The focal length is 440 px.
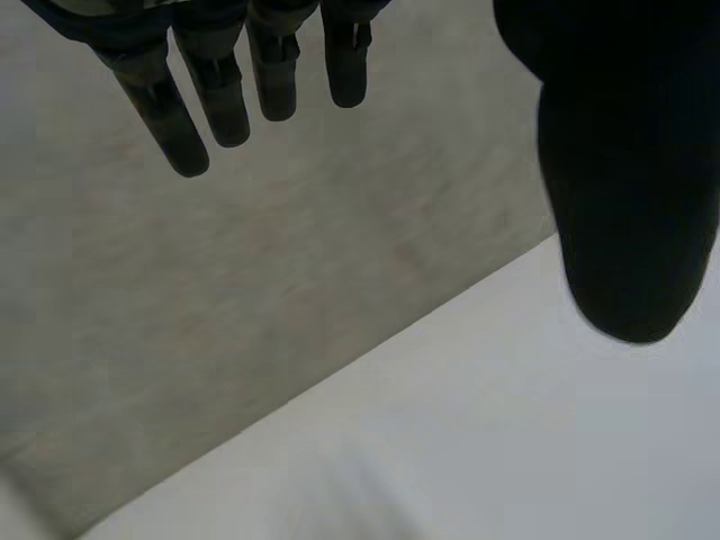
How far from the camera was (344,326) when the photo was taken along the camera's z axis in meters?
0.662

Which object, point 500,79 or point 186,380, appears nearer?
point 186,380

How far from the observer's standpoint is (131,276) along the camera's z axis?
558 millimetres

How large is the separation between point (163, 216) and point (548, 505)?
519 mm

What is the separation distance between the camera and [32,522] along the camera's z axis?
20.91 inches

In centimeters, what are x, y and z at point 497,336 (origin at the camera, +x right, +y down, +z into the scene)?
(16.5, 7.6, 53.2)

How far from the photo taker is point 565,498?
0.966 feet

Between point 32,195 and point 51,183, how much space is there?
0.024 metres

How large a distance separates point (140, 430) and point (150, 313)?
15.7 cm

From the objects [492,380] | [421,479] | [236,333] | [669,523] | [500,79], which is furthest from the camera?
[500,79]

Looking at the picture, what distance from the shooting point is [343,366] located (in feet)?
2.184

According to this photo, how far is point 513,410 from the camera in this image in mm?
398

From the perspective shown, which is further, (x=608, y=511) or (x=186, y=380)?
(x=186, y=380)

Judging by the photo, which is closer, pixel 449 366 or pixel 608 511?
pixel 608 511

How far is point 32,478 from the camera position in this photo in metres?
0.542

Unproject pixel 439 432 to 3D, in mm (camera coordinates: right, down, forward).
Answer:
(74, 150, 417)

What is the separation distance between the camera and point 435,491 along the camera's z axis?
0.352 m

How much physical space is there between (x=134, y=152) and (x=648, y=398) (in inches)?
23.57

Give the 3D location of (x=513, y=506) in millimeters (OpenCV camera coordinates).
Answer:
(107, 164, 307)

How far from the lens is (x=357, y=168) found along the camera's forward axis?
644 mm

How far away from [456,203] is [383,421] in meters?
0.376

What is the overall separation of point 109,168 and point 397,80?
41.1cm

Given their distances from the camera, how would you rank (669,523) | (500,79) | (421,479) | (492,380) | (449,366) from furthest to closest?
(500,79) → (449,366) → (492,380) → (421,479) → (669,523)
